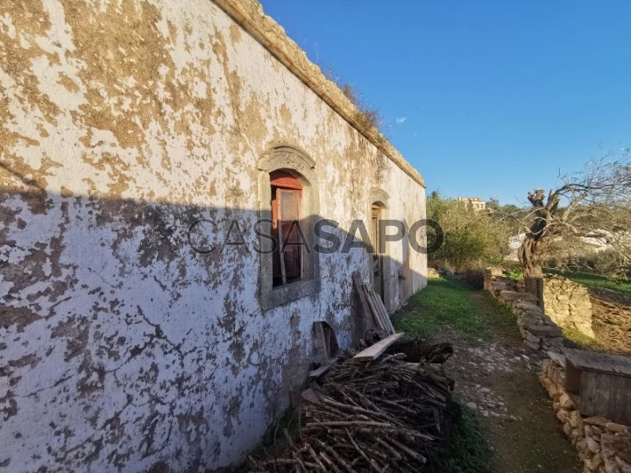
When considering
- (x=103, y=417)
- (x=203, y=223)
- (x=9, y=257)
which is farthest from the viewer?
(x=203, y=223)

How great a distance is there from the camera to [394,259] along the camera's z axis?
7.78m

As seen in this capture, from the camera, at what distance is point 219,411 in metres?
2.45

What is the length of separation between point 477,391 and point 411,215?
6464 millimetres

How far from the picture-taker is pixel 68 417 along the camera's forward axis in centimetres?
157

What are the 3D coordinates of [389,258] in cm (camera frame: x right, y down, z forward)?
(192, 58, 734)

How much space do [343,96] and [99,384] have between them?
4.88 m

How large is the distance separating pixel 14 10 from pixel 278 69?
2.36m

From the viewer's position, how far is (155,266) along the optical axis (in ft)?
6.65

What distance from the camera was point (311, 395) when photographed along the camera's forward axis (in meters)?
3.12

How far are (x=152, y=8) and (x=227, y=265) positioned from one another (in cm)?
204

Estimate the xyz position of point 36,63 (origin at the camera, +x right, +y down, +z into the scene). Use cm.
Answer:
(-147, -91, 149)

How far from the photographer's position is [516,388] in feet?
14.4

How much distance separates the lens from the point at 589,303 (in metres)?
8.56

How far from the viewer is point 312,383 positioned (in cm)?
347

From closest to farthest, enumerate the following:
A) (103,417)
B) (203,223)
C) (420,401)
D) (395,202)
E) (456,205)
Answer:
(103,417) < (203,223) < (420,401) < (395,202) < (456,205)

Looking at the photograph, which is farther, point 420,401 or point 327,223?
point 327,223

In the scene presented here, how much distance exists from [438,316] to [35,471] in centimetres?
783

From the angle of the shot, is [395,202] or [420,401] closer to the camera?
[420,401]

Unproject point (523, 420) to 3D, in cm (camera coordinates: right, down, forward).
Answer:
(268, 237, 363)

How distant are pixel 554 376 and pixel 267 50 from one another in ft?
19.0

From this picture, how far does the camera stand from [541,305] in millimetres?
8141

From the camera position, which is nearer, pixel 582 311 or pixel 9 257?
pixel 9 257
